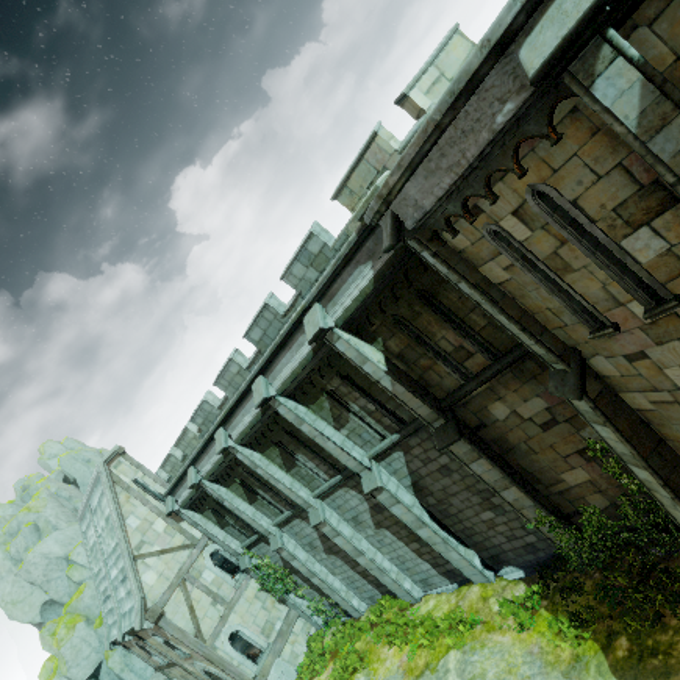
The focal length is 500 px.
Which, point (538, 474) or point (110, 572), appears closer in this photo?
point (538, 474)

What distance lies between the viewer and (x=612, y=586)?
39.7 ft

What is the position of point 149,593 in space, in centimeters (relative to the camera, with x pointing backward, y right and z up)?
(-2044, -843, -1117)

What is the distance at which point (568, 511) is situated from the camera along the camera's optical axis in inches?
526

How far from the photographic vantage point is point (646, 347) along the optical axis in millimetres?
8097

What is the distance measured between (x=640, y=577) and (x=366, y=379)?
8146 millimetres

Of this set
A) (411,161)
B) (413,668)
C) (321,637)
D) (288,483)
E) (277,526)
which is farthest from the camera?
(321,637)

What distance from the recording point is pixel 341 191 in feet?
50.1

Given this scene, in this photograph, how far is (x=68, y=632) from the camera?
29.8 m

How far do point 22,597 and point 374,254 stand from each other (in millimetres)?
37168

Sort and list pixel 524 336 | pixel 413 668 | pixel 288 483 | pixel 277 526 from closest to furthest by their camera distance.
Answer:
1. pixel 524 336
2. pixel 413 668
3. pixel 288 483
4. pixel 277 526

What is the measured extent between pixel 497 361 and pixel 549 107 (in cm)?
650

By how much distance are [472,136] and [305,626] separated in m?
23.2

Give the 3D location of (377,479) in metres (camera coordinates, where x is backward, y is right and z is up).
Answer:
(-15.30, 1.15, -4.39)

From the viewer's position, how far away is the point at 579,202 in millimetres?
7088

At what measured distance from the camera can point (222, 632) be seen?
68.9ft

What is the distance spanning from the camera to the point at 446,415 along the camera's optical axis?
1323 cm

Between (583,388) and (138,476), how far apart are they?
20.8 m

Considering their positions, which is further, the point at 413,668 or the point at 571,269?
the point at 413,668

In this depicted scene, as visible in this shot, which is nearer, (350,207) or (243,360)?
(350,207)

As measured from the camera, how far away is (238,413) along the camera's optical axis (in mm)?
17049

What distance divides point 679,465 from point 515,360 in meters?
3.77

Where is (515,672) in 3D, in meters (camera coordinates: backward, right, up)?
(-12.30, 4.56, -8.68)
